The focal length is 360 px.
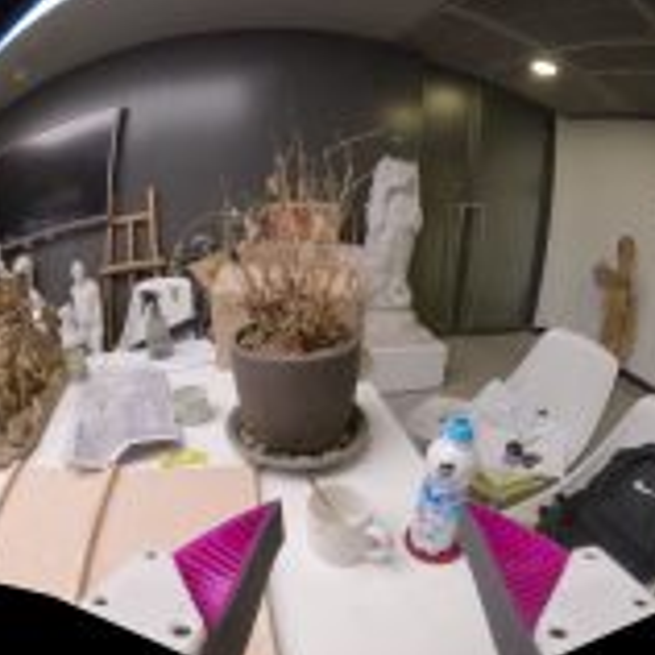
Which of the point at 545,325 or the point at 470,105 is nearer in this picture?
the point at 470,105

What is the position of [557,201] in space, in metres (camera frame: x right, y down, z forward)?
(2.488, -1.517, 3.281)

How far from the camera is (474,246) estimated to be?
3253mm

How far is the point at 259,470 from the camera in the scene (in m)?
0.58

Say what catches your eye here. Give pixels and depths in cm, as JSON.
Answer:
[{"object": "worktop", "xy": [387, 623], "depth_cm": 30.8}]

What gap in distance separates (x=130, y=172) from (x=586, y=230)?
4.13 metres

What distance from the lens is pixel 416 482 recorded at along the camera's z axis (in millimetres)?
551

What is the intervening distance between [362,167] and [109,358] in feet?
7.33

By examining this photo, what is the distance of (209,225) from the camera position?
2430 millimetres

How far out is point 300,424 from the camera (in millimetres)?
571

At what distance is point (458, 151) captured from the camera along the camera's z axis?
114.72 inches

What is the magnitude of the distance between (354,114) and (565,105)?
2.35 metres

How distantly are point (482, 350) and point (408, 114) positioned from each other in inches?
87.73

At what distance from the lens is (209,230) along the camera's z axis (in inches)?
96.25

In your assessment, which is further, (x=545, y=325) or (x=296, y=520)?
(x=545, y=325)

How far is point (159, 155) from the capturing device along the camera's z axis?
216.0cm

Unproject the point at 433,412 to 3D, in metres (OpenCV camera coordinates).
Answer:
(0.384, 0.308, 1.261)

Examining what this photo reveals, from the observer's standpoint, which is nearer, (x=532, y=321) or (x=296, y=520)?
(x=296, y=520)
